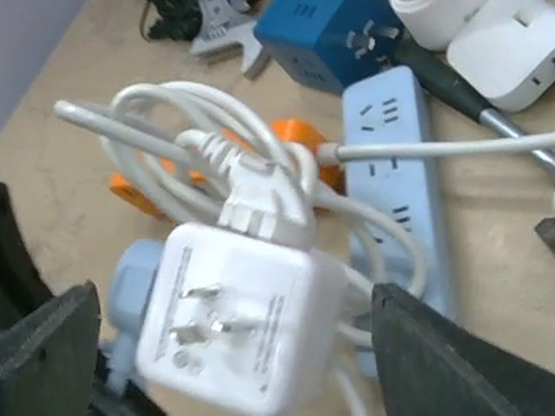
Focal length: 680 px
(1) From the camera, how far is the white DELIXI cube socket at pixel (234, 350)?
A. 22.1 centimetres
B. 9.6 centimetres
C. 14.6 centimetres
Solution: A
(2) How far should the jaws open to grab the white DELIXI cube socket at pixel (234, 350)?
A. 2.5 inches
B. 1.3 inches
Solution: A
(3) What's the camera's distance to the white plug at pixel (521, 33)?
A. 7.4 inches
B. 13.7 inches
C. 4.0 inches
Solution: B
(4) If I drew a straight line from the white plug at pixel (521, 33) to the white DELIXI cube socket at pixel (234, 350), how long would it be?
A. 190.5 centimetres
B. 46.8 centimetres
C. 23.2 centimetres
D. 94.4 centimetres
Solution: C
